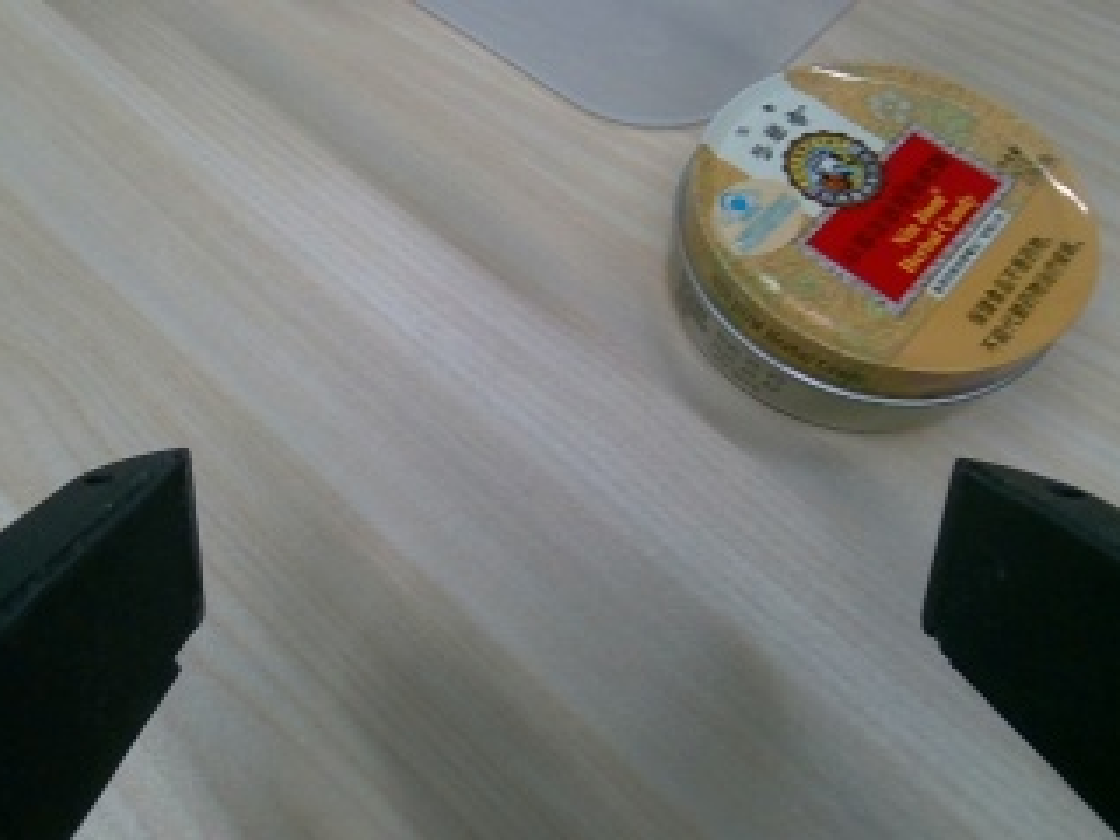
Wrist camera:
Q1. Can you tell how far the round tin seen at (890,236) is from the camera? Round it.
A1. 5 in

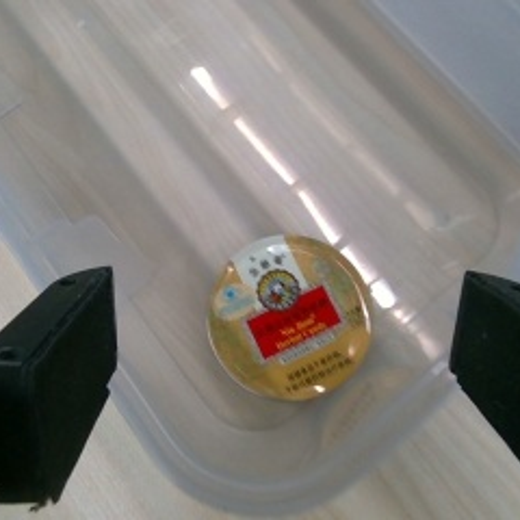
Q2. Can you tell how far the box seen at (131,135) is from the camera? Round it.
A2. 10 in

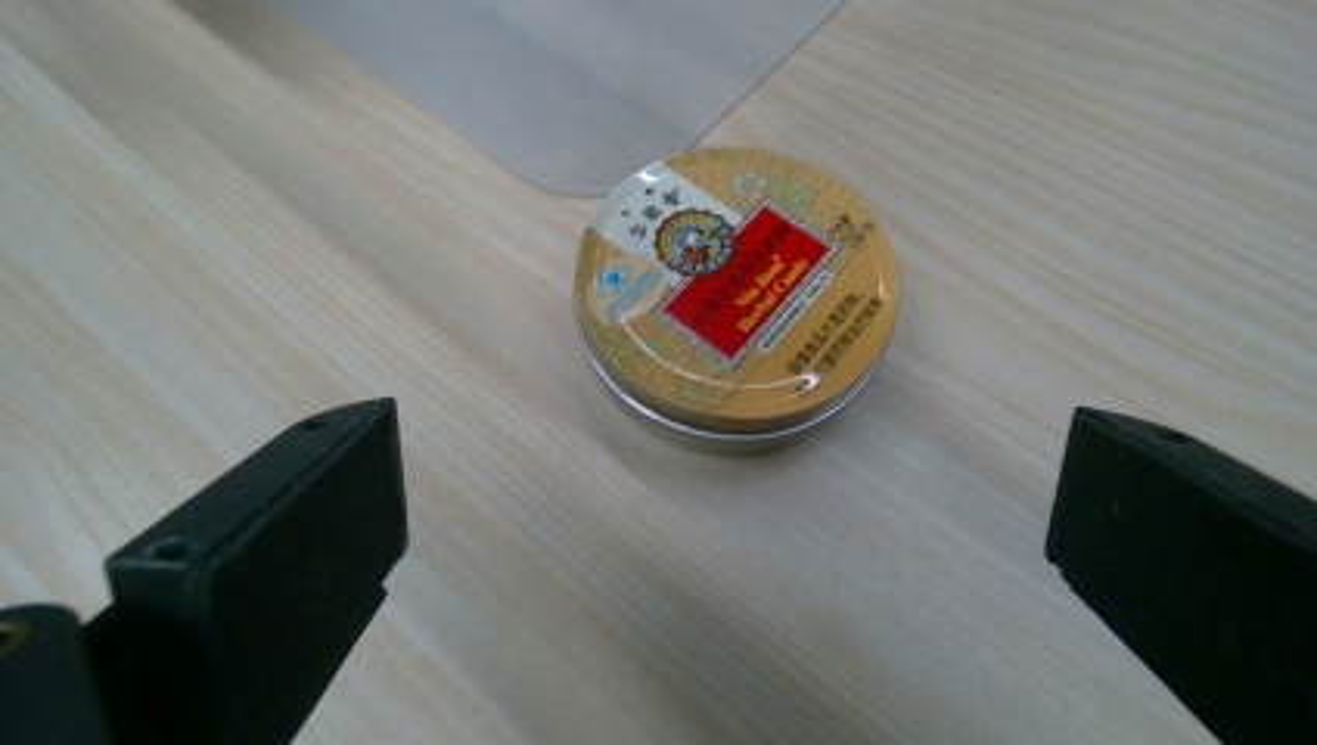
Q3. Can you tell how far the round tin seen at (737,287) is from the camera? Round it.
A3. 6 in

